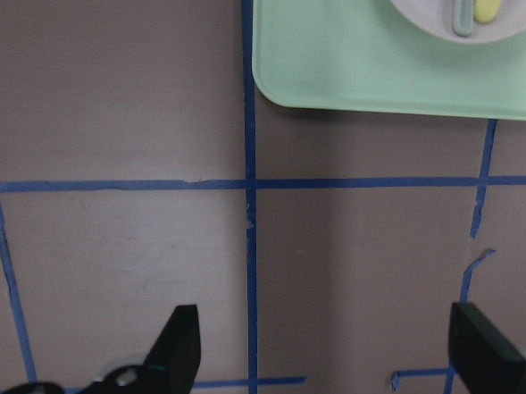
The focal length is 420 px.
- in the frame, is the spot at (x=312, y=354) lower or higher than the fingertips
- lower
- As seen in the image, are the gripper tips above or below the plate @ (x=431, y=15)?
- below
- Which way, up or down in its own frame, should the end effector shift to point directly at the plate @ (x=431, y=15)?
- up
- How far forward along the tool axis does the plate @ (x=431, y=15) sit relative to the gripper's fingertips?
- 0.246 m
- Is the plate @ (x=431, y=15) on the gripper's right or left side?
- right
